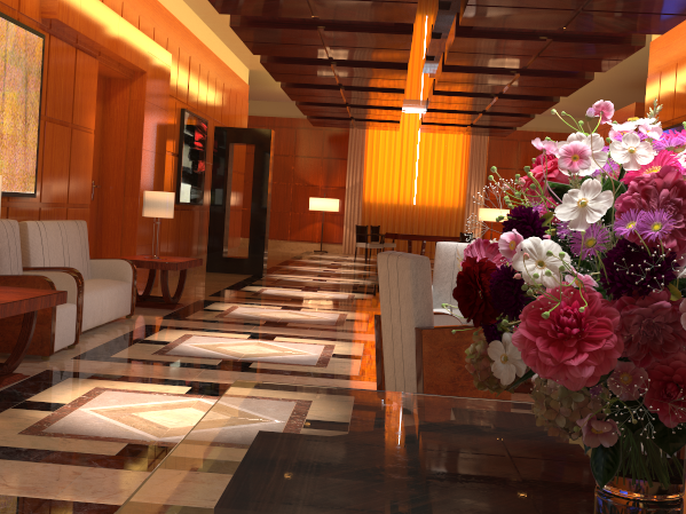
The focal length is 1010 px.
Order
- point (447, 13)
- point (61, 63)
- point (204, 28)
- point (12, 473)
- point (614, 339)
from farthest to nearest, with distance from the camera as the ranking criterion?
1. point (204, 28)
2. point (447, 13)
3. point (61, 63)
4. point (12, 473)
5. point (614, 339)

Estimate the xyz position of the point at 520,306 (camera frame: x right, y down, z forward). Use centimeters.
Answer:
(27, 8, 158)

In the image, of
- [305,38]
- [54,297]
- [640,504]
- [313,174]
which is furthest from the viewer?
[313,174]

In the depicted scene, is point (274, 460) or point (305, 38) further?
point (305, 38)

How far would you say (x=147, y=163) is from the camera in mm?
12639

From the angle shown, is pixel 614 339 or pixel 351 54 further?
pixel 351 54

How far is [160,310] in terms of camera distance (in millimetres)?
10780

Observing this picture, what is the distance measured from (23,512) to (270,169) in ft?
45.4

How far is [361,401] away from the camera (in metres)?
2.35

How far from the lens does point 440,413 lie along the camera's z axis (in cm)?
227

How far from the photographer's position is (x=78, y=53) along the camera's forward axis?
33.0 ft

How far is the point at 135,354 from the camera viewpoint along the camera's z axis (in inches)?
302

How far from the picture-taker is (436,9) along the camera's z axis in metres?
14.6

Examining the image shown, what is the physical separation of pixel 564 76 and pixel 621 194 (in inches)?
531

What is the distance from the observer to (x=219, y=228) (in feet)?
56.5

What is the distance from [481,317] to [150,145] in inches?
453

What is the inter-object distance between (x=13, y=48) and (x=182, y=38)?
7.04 metres

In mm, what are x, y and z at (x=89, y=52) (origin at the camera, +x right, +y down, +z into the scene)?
(-2654, -2150, 10497)

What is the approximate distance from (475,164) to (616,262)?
27.2 metres

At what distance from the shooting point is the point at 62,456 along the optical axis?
4.55m

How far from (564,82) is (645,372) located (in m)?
14.2

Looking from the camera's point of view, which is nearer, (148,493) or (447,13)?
(148,493)

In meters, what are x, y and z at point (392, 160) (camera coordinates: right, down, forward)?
(1.38, -2.71, 28.54)
